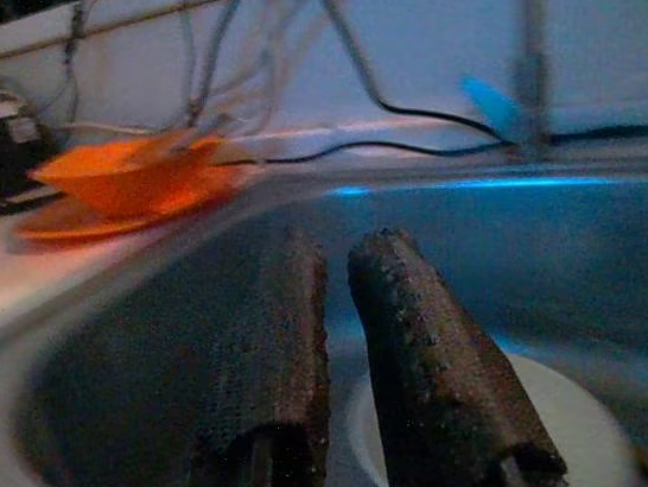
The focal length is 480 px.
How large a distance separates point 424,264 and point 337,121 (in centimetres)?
47.0

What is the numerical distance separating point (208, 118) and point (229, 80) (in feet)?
0.193

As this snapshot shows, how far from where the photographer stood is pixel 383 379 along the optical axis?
2.97 inches

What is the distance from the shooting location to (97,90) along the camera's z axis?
2.124 ft

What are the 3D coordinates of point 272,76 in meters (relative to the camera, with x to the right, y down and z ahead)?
(-0.059, -0.189, 0.529)

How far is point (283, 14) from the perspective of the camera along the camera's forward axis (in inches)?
19.25

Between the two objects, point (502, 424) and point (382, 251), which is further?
point (382, 251)

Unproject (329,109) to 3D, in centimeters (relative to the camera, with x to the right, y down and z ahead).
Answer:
(0.6, -15.0, 53.0)

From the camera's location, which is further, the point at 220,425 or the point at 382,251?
the point at 382,251

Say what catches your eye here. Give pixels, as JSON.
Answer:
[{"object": "white plate", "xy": [579, 429]}]

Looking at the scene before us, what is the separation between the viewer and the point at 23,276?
1.163ft

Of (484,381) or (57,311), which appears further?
(57,311)

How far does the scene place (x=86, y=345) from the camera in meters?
0.272

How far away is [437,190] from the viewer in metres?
0.418

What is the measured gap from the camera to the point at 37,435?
8.38 inches

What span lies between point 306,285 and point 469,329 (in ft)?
0.086

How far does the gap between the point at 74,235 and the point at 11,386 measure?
8.48 inches

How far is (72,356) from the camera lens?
261mm
